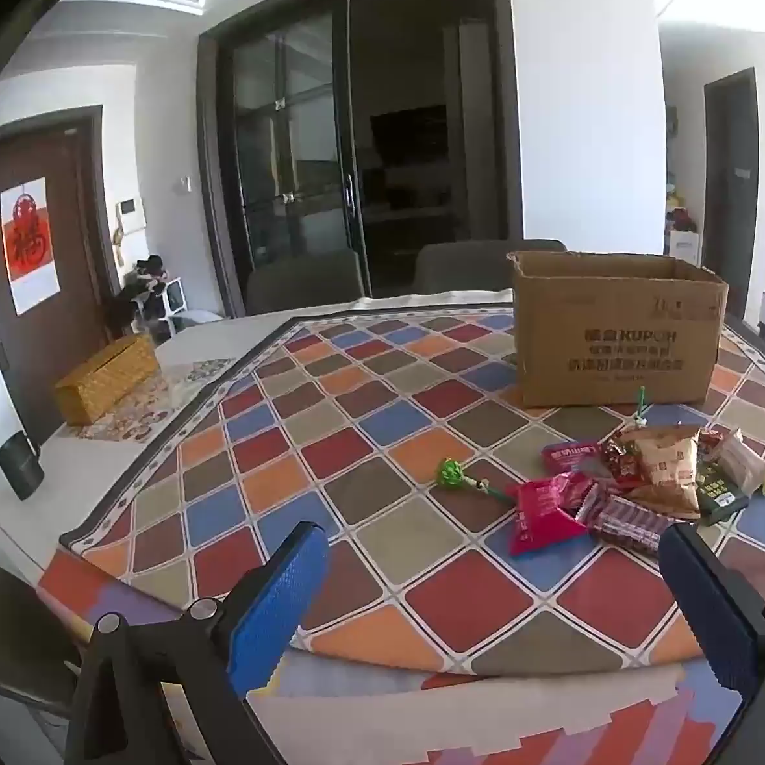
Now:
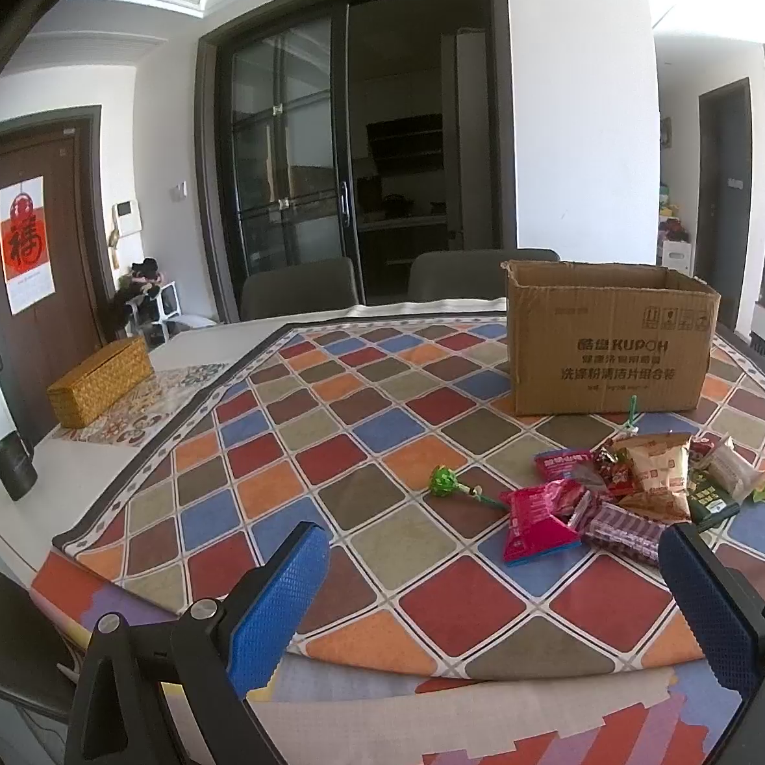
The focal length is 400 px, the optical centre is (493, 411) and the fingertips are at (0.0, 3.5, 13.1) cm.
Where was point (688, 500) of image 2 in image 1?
[696, 493]
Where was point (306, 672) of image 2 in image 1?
[310, 668]
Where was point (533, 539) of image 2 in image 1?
[540, 533]
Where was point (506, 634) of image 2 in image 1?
[512, 629]
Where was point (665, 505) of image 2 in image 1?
[675, 498]
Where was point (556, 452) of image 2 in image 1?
[563, 444]
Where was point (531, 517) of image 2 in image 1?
[538, 510]
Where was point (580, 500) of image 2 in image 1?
[588, 493]
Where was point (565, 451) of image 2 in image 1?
[573, 443]
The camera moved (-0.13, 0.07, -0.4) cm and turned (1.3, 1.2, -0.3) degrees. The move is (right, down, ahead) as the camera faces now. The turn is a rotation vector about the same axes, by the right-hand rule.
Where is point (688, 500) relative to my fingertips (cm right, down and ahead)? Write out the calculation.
Match in image 1: (696, 493)
Lens distortion: too large to triangulate
Depth ≈ 30.9 cm
Right of the camera ≈ 16.8 cm
Down from the camera ≈ 7.6 cm
Offset = (right, down, depth) - fingertips = (16.8, 7.6, 30.9) - (0.0, 3.5, 13.1) = (16.8, 4.1, 17.8) cm
Between the fingers? no
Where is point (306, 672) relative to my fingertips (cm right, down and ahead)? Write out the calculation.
Match in image 1: (310, 668)
Lens distortion: too large to triangulate
Depth ≈ 19.5 cm
Right of the camera ≈ -12.0 cm
Down from the camera ≈ 16.7 cm
Offset = (right, down, depth) - fingertips = (-12.0, 16.7, 19.5) - (0.0, 3.5, 13.1) = (-12.0, 13.2, 6.4) cm
Between the fingers? no
